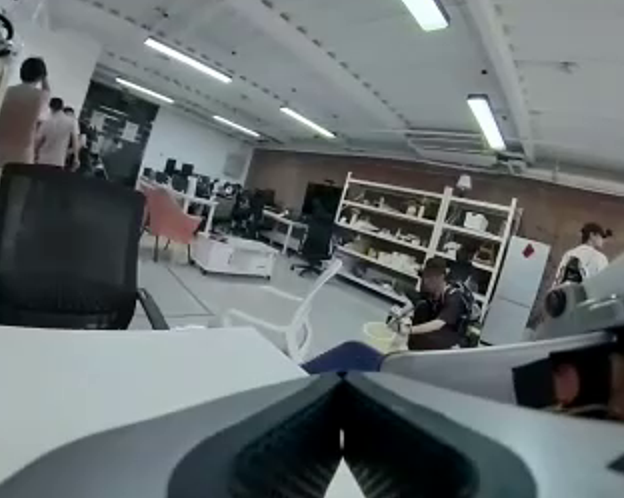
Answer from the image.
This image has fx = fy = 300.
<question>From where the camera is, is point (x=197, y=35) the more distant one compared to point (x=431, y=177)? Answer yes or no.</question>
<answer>No</answer>
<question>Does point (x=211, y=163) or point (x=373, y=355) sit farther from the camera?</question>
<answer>point (x=211, y=163)</answer>
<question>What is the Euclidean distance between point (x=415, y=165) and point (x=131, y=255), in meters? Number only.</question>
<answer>4.61</answer>
